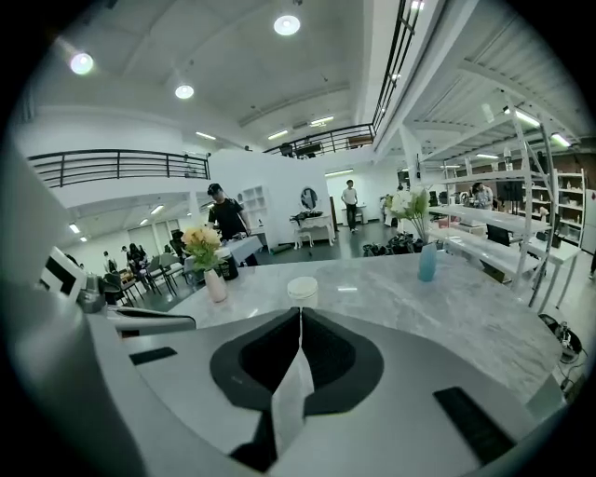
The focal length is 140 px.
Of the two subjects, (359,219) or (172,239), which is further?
(359,219)

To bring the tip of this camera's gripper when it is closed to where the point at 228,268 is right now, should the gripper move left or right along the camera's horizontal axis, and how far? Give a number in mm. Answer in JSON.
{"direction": "left", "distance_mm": 362}

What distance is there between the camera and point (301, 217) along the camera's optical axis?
131.02 inches

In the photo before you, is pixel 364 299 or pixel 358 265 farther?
pixel 358 265

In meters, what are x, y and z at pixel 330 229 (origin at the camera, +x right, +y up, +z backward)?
(0.674, 0.278, -3.320)

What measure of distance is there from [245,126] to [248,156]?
3.131 metres

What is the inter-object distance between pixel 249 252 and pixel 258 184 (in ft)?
9.198

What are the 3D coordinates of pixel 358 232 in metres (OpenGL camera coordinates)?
(1.706, 0.268, -4.111)

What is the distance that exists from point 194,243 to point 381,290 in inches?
25.77

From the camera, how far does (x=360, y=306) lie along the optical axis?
34.4cm

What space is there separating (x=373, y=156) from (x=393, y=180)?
1.212 m

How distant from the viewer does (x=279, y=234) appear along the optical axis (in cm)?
391.2

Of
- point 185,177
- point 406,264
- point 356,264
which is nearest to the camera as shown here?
point 406,264

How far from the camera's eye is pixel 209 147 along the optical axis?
4.186 meters

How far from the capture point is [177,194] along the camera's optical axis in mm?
3273

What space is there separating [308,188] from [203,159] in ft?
12.532

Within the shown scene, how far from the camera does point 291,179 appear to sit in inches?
141.39

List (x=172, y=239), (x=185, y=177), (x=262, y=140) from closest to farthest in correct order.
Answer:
(x=172, y=239) → (x=185, y=177) → (x=262, y=140)

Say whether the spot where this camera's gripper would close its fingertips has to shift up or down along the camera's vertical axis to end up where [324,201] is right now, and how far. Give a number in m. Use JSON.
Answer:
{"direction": "up", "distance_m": 1.072}

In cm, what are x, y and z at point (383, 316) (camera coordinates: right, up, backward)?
(19.7, -18.3, -29.1)

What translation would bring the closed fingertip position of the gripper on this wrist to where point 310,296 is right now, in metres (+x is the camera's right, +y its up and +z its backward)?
(0.026, -0.069, -0.190)

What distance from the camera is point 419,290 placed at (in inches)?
13.10

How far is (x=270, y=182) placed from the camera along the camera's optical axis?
3684mm

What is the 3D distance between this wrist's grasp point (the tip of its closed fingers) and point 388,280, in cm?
44.4

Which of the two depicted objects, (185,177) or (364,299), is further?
(185,177)

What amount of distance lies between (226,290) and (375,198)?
18.044 ft

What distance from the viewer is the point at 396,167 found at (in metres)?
4.294
